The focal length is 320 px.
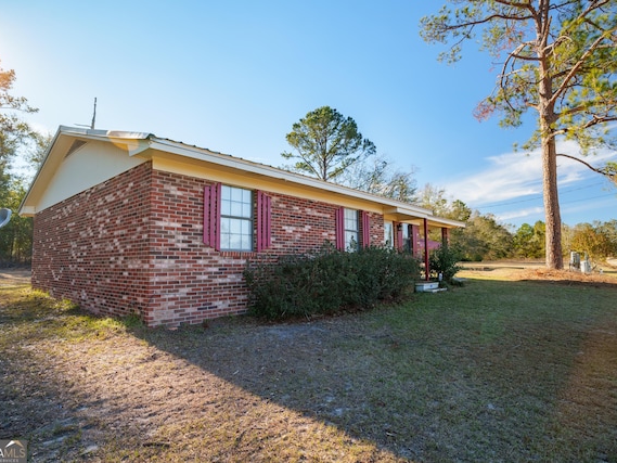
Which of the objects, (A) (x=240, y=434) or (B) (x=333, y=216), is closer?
(A) (x=240, y=434)

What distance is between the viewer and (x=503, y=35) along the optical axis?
13757mm

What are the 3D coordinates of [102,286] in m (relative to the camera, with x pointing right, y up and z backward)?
(-4.24, -1.14, -6.61)

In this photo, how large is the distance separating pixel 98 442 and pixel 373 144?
24.8 m

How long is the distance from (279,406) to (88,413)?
5.20 ft

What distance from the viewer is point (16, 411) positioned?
2.74 metres

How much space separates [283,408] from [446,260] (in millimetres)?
10076

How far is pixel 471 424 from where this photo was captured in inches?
96.2

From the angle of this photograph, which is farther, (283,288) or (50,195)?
(50,195)

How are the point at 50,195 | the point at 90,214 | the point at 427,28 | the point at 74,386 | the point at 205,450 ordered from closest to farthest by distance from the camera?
the point at 205,450
the point at 74,386
the point at 90,214
the point at 50,195
the point at 427,28

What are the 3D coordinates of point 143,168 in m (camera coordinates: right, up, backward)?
(-2.90, 1.11, -5.66)

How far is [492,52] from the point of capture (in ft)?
45.0

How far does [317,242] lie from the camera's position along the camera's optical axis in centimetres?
826

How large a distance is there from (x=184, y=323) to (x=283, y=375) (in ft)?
9.25

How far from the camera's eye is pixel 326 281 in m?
6.33

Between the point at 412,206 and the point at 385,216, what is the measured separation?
1.07 meters

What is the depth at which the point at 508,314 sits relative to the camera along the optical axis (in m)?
6.51

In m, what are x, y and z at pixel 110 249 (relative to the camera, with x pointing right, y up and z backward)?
(-3.97, -0.37, -6.43)

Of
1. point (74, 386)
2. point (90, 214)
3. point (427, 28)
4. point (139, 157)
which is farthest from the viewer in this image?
point (427, 28)

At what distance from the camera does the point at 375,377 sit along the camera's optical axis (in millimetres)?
3353

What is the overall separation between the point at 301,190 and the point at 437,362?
507 cm

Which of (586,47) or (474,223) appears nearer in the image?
(586,47)

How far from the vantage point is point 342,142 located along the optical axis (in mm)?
23296
